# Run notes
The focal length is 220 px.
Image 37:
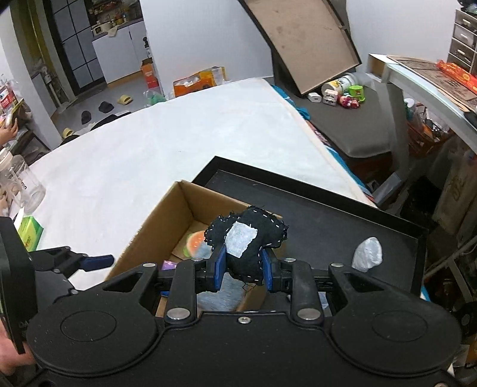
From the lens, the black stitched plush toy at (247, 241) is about 12.9 cm away.
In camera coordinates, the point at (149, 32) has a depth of 105.0 cm.
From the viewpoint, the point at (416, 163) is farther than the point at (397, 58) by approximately 27.2 cm.
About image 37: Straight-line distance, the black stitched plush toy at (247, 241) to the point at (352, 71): 86.7 cm.
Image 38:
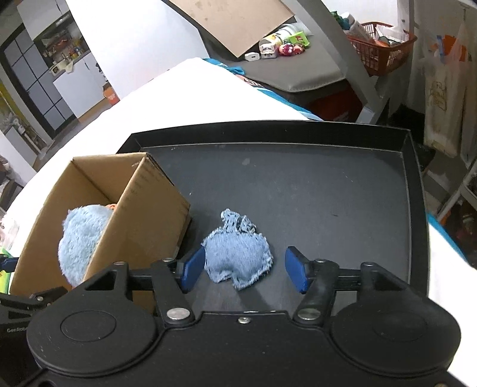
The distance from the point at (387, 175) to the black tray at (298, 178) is 9.6 cm.
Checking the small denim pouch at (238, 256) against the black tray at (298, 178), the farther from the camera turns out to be the black tray.
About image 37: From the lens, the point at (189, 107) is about 60.8 cm away.
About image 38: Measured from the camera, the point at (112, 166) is 19.1 cm away.
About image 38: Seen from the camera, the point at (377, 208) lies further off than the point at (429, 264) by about 6.7 cm.
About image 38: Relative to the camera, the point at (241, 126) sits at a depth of 25.8 cm.
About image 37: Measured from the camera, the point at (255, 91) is 62.3 cm away.
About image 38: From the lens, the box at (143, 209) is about 15.7 cm away.
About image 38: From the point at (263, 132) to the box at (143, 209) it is 16.4 cm.
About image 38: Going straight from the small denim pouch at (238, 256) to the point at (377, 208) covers 13.4 cm.
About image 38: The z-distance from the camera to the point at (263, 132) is 25.5 cm.
